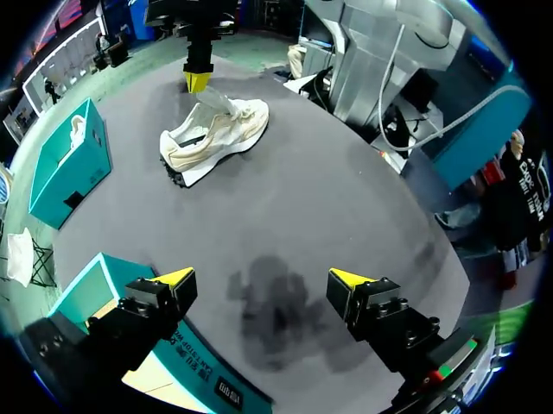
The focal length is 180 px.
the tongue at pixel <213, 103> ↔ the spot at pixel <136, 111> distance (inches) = 16.8
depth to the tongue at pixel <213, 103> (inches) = 12.6
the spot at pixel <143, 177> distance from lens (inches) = 14.3
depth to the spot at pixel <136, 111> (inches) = 18.4
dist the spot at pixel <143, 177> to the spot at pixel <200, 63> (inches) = 12.1
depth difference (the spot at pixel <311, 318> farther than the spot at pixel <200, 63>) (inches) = 4.0
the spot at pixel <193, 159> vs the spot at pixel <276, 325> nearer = spot at pixel <276, 325>
